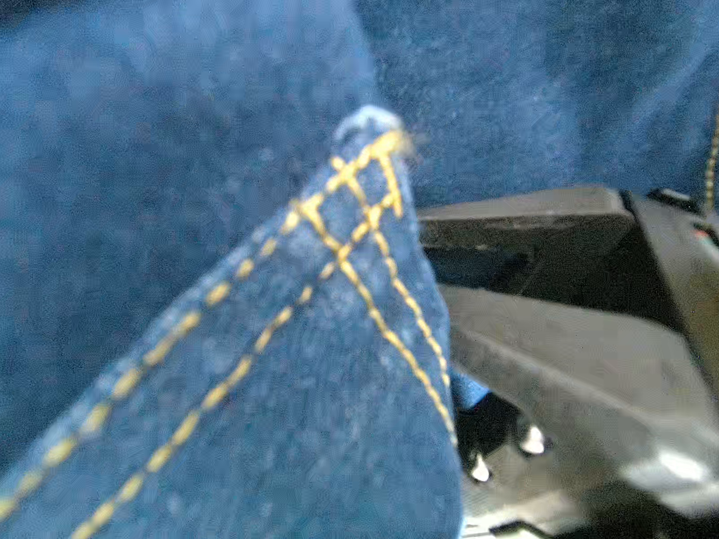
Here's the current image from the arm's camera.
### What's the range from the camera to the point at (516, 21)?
8 cm.

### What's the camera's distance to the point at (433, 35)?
8 cm.

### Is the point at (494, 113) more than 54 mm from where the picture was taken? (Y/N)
Y.

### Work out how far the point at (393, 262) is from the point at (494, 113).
6 cm.

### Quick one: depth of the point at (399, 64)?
8 cm.

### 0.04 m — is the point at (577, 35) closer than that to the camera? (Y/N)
N.

